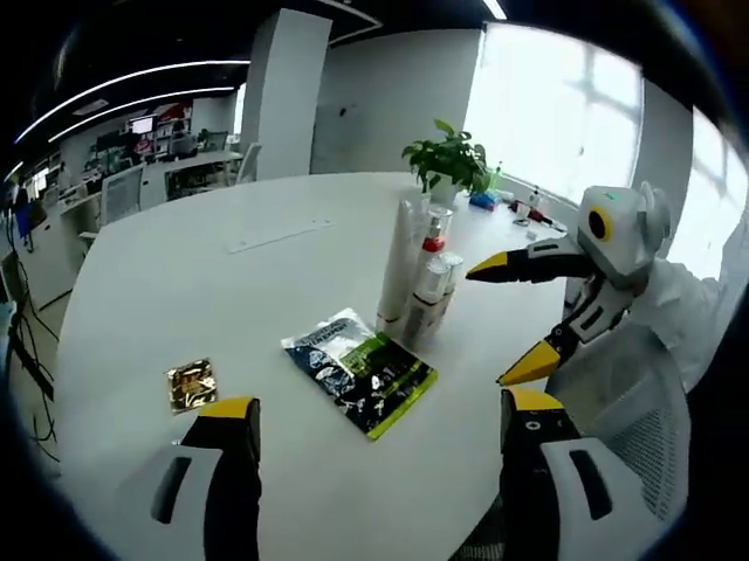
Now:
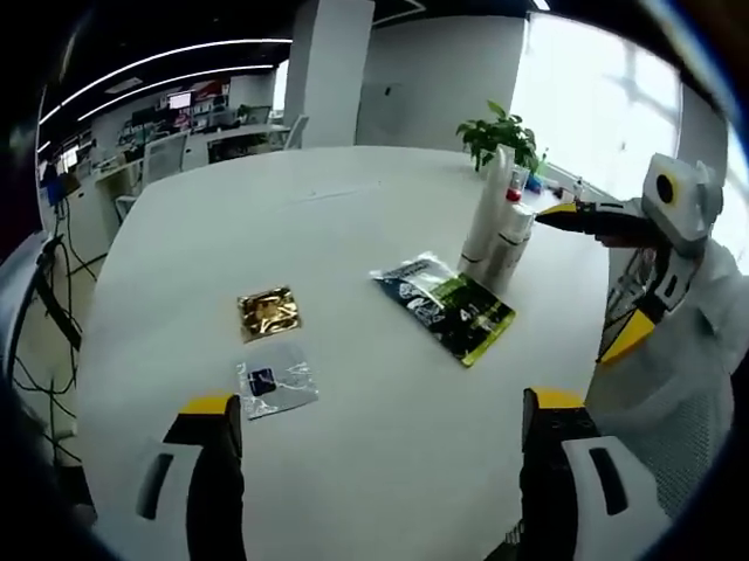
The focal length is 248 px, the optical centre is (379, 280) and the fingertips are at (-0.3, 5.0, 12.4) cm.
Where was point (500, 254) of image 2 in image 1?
[416, 314]
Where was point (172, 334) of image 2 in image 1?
[119, 404]
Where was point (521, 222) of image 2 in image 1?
[437, 280]
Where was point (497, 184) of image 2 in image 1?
[407, 240]
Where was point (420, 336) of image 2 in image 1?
[327, 408]
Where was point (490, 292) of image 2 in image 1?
[410, 352]
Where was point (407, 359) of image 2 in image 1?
[312, 435]
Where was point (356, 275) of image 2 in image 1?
[273, 342]
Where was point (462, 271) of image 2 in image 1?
[381, 330]
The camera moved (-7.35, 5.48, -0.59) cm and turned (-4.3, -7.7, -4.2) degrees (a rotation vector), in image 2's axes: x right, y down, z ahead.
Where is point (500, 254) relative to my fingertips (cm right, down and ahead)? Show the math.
In image 1: (416, 314)
Lens distortion: too large to triangulate
Depth ≈ 28.4 cm
Right of the camera ≈ 15.2 cm
Down from the camera ≈ -3.3 cm
From the fingertips = (right, down, depth) - fingertips = (15.2, -3.3, 28.4) - (-0.3, 5.0, 12.4) = (15.5, -8.3, 16.0) cm
Between the fingers? no
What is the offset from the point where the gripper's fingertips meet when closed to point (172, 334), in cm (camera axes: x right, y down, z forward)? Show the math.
In image 1: (119, 404)
Lens distortion: too large to triangulate
Depth ≈ 19.4 cm
Right of the camera ≈ -22.4 cm
Down from the camera ≈ 5.9 cm
From the fingertips = (right, down, depth) - fingertips = (-22.4, 5.9, 19.4) - (-0.3, 5.0, 12.4) = (-22.1, 0.9, 7.0) cm
Between the fingers? no
